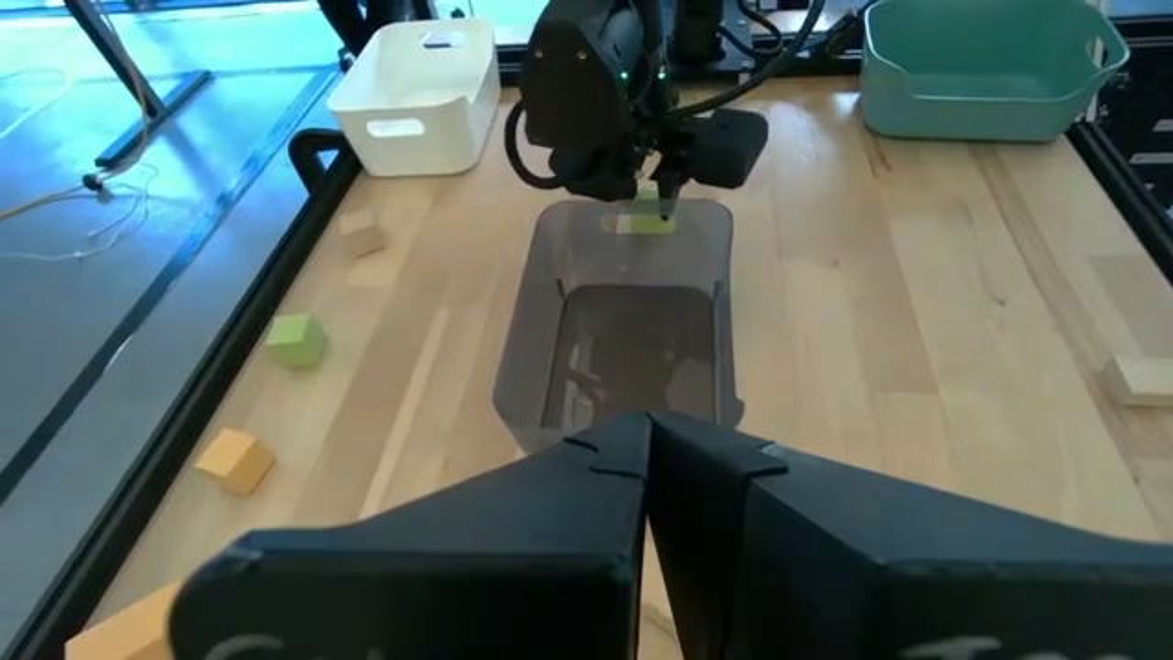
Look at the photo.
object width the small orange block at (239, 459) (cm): 3.9
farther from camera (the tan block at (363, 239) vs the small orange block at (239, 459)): tan block
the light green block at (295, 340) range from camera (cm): 45.6
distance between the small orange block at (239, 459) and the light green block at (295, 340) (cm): 10.2
